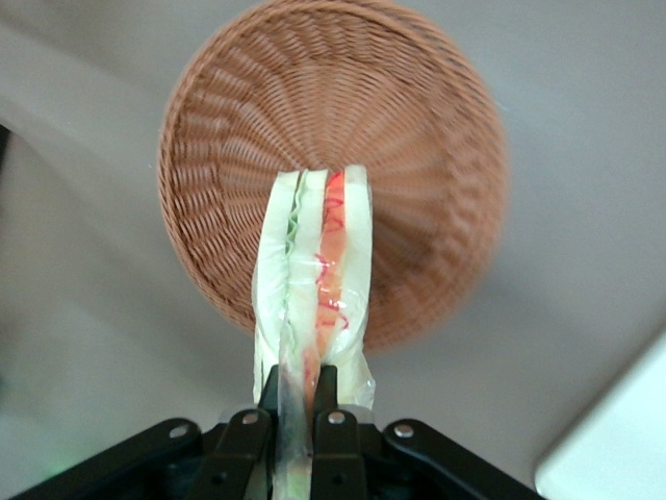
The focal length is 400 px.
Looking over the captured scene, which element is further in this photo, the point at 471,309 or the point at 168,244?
the point at 168,244

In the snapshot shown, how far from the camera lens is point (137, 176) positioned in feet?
1.398

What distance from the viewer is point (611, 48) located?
12.08 inches

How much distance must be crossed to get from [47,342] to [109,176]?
0.803 ft

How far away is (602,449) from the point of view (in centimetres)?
37.9

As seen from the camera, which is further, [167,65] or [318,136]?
[167,65]

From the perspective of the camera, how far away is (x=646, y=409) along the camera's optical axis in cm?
36.1

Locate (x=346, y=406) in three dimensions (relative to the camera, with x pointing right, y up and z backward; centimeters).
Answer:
(0.3, -4.9, -13.2)

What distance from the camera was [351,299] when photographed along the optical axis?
0.531 ft

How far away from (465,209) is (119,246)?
372 millimetres

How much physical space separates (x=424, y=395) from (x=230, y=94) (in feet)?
1.124

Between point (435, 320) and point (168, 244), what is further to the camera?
point (168, 244)

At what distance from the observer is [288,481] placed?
13.1 centimetres

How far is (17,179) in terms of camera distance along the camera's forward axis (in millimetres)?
463

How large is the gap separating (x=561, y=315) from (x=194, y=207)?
351mm

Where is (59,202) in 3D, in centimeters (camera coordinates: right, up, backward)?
(-31.5, 6.0, -45.7)

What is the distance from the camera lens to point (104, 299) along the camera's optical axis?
475mm

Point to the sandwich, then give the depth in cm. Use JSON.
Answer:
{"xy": [316, 276], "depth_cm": 16.4}
